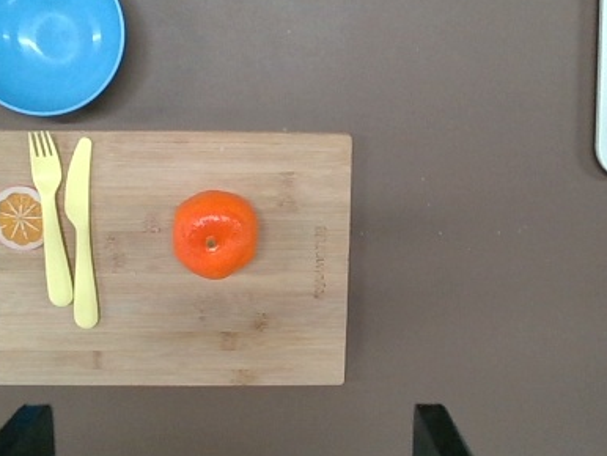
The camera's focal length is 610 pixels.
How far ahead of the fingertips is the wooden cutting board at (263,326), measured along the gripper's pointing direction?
39.3 cm along the approach axis.
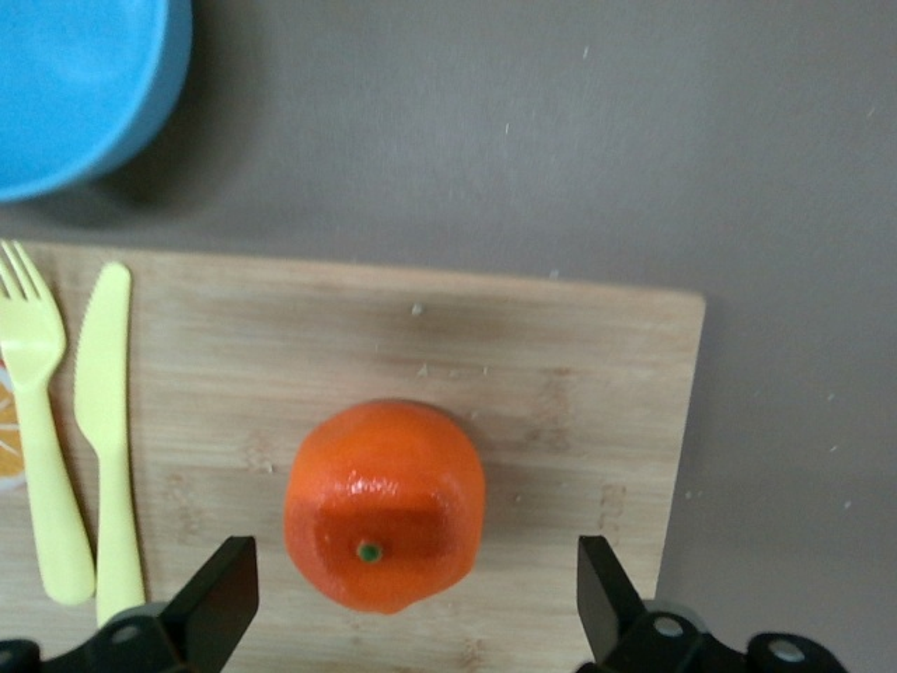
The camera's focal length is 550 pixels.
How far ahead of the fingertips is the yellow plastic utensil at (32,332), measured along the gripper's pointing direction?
5.5 cm along the approach axis.
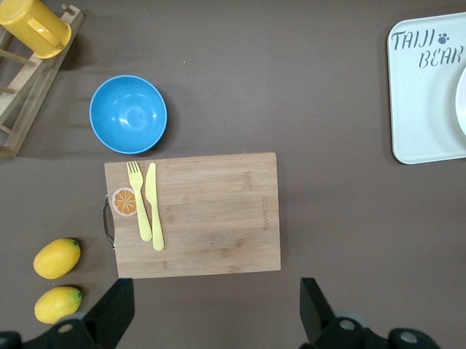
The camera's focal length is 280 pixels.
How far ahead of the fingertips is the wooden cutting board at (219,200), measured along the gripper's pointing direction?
38.2 cm along the approach axis.
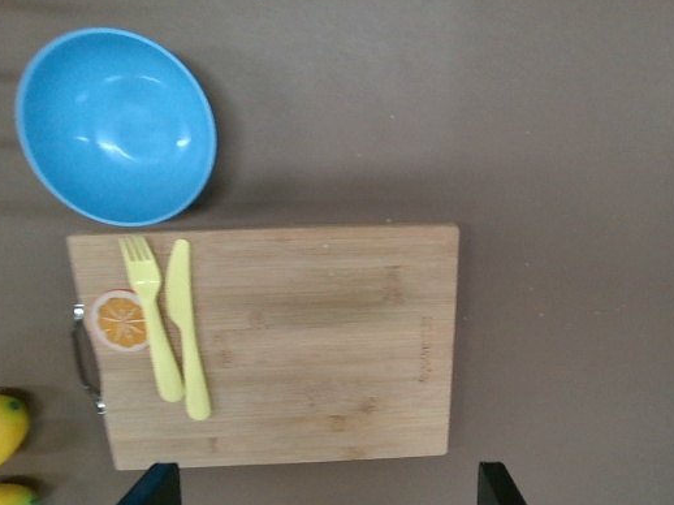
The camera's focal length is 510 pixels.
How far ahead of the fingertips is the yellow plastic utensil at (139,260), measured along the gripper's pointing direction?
26.2 cm along the approach axis.
